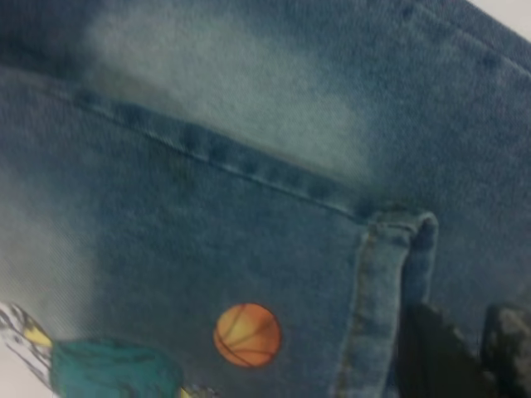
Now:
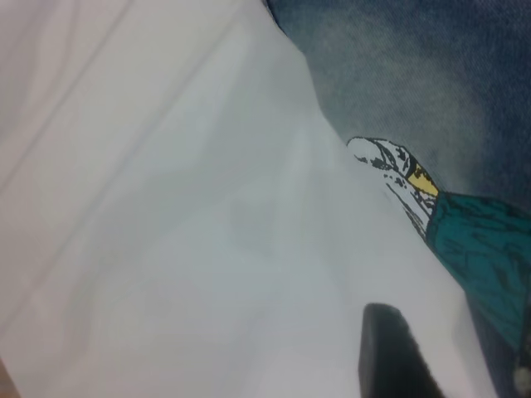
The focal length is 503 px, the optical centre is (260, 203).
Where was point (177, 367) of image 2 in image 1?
out of view
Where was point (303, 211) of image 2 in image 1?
out of view
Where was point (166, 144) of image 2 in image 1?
out of view
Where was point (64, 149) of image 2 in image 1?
out of view
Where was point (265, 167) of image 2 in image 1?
out of view
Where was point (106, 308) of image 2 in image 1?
out of view
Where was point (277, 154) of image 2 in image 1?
out of view
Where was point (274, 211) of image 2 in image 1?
out of view
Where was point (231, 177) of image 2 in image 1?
out of view
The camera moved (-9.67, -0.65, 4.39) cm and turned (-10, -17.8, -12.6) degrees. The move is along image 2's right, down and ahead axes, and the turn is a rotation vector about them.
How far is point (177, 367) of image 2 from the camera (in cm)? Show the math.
Match in image 1: out of view, so can't triangulate
Depth by eye: about 29.1 cm
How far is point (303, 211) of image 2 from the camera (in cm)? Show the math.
Match in image 1: out of view, so can't triangulate
Depth by eye: about 26.7 cm
